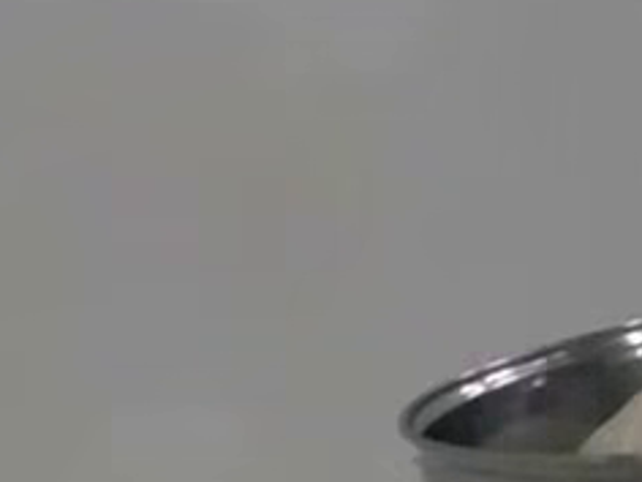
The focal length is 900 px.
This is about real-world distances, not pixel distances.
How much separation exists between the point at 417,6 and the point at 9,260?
351mm

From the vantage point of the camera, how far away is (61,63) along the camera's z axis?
2.044ft

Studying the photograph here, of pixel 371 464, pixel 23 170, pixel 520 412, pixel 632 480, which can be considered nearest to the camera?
pixel 632 480

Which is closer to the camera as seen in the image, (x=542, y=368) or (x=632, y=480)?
(x=632, y=480)

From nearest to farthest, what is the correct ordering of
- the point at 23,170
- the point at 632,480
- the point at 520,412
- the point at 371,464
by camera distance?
1. the point at 632,480
2. the point at 520,412
3. the point at 23,170
4. the point at 371,464

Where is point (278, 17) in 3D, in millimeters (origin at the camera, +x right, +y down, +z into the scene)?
(-34, -159, 673)

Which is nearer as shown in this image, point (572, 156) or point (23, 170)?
point (23, 170)

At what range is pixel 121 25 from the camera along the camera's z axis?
63.7 centimetres

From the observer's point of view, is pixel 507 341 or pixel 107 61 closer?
pixel 107 61

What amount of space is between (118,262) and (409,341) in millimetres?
226

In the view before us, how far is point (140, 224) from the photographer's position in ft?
2.092

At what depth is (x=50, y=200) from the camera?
2.028 ft

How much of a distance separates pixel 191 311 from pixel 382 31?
0.811 ft

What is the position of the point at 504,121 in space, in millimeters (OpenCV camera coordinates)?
(130, -86, 725)

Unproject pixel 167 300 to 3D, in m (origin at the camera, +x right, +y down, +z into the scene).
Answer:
(-0.112, 0.043, 0.642)

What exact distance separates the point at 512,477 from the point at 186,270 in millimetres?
397

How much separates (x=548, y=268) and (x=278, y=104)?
240 mm

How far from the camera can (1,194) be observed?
60.8 cm

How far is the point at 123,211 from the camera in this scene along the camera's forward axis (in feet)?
2.081

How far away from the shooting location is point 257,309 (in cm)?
66.2

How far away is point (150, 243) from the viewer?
0.640m

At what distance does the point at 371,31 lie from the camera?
69.5 cm

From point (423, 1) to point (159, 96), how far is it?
0.682 feet
